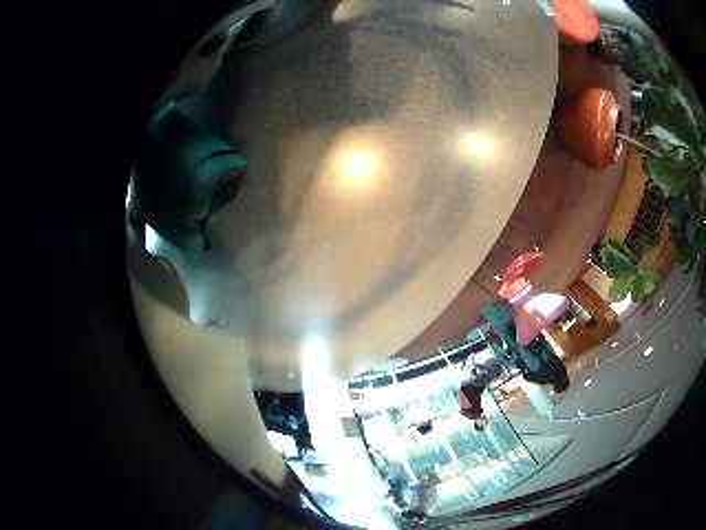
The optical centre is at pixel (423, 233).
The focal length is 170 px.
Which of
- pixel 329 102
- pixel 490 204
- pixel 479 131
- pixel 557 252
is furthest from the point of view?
pixel 557 252

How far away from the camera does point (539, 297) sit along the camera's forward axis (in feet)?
3.48

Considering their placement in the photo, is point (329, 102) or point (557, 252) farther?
point (557, 252)

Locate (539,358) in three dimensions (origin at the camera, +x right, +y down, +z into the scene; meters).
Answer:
(1.330, 1.435, 1.335)

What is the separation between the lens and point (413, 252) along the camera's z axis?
7.9 cm

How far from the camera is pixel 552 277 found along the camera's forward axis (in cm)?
270.2

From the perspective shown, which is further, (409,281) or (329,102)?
(409,281)

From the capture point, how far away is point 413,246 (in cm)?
7.7

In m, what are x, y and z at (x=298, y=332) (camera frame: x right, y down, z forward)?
(-0.078, 0.062, 0.078)

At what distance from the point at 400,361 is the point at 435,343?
61.4 cm

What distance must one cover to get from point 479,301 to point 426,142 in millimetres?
2219

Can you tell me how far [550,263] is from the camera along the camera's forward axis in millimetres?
2269

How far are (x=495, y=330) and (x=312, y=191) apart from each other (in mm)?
2511

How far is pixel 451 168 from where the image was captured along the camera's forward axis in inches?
2.45

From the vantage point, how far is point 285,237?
5.1cm

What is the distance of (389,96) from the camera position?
0.134 ft

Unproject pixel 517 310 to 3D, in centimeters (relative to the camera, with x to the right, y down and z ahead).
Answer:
(71.1, 58.0, 107.5)

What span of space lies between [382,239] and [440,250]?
3.2 centimetres

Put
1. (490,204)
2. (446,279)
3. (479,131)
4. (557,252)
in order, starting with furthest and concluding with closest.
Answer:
1. (557,252)
2. (446,279)
3. (490,204)
4. (479,131)

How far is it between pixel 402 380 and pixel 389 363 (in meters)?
0.60

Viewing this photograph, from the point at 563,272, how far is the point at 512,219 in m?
3.12

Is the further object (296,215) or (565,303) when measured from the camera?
(565,303)

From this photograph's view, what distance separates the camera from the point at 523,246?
1.64m
